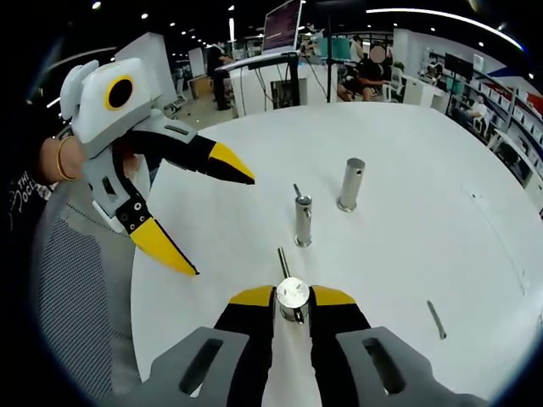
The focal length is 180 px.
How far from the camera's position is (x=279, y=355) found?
115mm

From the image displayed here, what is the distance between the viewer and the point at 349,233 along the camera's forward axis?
0.191m

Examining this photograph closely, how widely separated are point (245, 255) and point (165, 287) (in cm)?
10.7

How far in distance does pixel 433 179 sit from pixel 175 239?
1.403 feet

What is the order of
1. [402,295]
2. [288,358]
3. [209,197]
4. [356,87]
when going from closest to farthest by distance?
[288,358] < [402,295] < [209,197] < [356,87]

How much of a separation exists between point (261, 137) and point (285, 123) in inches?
3.37

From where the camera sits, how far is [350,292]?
5.82 inches

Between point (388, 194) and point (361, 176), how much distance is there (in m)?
0.085

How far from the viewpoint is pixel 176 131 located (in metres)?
0.134

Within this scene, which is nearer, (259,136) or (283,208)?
(283,208)

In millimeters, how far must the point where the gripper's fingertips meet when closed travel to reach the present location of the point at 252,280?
54

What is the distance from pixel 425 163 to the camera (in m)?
0.272

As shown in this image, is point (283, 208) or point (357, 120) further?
point (357, 120)

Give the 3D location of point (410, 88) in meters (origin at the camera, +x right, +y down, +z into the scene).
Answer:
(2.306, -2.152, 2.090)

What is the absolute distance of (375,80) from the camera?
5.440ft

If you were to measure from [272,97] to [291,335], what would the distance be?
2148 millimetres

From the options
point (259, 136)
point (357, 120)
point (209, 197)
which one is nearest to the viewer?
point (209, 197)

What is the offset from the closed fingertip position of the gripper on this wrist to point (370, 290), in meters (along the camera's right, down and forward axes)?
(0.081, 0.019, 0.021)

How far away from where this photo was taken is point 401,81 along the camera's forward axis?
7.246 feet

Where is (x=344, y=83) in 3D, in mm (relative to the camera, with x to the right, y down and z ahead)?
(793, -1608, 1834)

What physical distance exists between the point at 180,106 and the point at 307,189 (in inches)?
185.33

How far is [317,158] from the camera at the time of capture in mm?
289

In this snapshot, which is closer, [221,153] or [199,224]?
[221,153]

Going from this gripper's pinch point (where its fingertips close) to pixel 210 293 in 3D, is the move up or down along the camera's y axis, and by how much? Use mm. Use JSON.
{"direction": "down", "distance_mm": 27}

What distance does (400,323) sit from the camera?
0.116 m

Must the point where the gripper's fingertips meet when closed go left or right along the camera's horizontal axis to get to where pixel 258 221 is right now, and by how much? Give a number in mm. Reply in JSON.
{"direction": "left", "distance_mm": 33}

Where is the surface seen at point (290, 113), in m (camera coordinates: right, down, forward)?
(0.021, -0.257, 0.445)
